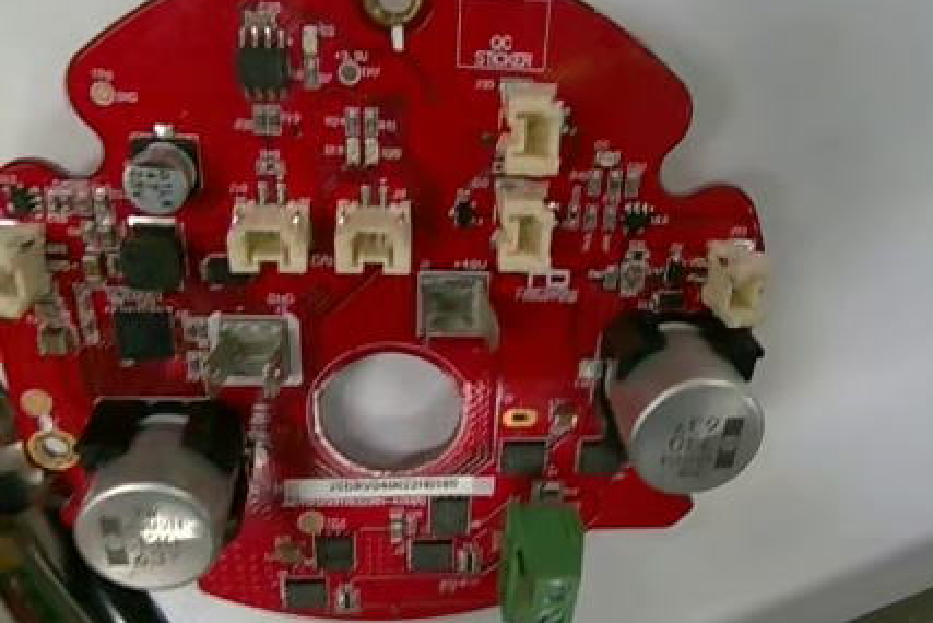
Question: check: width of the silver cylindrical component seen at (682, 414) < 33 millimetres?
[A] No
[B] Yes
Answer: [B]

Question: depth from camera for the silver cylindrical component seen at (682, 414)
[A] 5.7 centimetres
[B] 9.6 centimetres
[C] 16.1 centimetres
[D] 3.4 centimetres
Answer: [B]

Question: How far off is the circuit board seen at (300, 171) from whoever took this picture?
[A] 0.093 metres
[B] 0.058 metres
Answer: [A]

